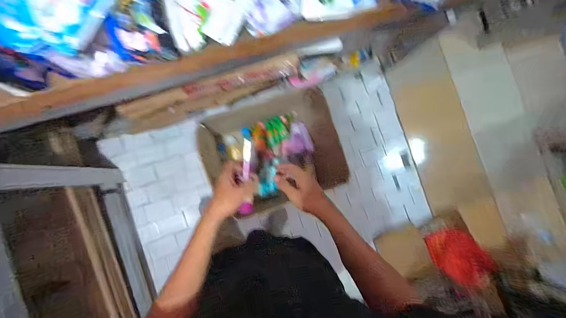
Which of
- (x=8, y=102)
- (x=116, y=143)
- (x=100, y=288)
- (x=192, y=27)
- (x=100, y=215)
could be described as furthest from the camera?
(x=116, y=143)

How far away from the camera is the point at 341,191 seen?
146.4 centimetres

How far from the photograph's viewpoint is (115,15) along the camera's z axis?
511 mm

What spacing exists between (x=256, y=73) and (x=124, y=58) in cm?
36.0

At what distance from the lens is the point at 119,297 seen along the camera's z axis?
1.082m

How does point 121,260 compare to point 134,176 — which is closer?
point 121,260

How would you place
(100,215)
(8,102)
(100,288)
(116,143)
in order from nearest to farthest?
(8,102) → (100,288) → (100,215) → (116,143)

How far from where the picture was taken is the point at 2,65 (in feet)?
1.661

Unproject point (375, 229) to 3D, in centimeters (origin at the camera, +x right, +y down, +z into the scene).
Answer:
(51.8, 39.5, 146.4)

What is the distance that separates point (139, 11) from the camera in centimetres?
51.7

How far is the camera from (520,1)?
1.312m

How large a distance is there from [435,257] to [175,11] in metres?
1.661

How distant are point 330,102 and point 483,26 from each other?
3.290 feet

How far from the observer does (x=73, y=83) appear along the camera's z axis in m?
0.695

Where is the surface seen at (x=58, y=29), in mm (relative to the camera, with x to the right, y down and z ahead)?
(-422, -243, 491)

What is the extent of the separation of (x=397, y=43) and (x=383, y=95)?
0.973 ft

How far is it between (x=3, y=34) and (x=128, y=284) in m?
1.048

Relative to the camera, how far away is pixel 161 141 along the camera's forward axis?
4.502ft

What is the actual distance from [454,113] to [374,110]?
534 mm

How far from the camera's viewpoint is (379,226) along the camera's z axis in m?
1.480

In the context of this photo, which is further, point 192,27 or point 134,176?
point 134,176

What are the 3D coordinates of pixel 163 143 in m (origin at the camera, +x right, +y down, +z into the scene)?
(-0.628, -0.079, 1.373)

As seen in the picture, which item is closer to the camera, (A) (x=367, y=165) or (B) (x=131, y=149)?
(B) (x=131, y=149)
